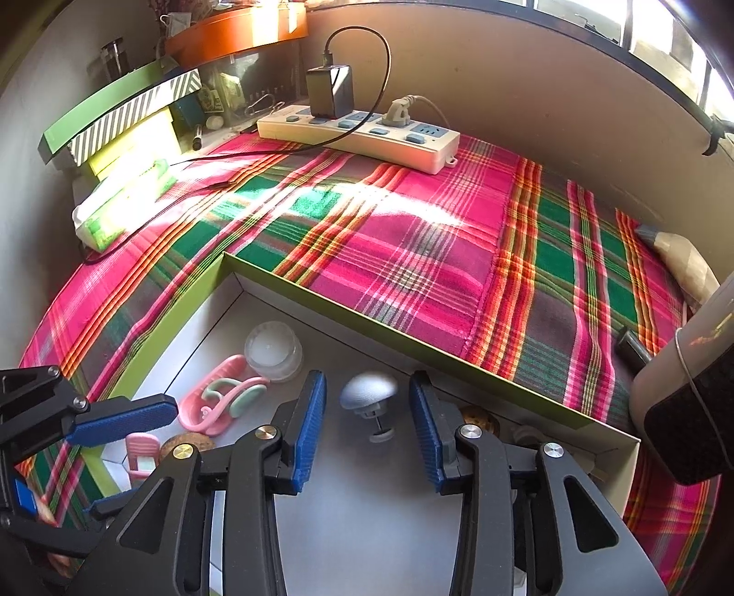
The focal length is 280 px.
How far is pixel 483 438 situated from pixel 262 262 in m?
0.17

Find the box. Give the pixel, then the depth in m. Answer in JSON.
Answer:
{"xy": [348, 316], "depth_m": 0.121}

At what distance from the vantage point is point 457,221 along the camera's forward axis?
20.4 centimetres

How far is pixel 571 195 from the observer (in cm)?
24.0

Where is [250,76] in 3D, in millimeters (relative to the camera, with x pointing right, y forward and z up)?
(-192, 325, 387)

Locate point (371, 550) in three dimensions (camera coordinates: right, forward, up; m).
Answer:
(0.003, 0.091, -0.108)

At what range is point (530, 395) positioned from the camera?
96 millimetres

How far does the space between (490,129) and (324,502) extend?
46.3cm

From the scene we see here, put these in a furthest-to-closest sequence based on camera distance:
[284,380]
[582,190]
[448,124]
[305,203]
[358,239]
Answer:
[448,124]
[582,190]
[305,203]
[358,239]
[284,380]

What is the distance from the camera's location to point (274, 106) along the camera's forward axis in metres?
0.40

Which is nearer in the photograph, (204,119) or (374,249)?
(374,249)

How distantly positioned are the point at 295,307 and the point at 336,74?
0.889ft

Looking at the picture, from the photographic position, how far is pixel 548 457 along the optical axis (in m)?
0.06

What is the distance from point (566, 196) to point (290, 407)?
0.33 meters

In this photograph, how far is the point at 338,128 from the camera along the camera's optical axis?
25.9 cm

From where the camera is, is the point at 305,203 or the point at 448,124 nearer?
the point at 305,203

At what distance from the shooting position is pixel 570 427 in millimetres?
93

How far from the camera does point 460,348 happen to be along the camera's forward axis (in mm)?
146
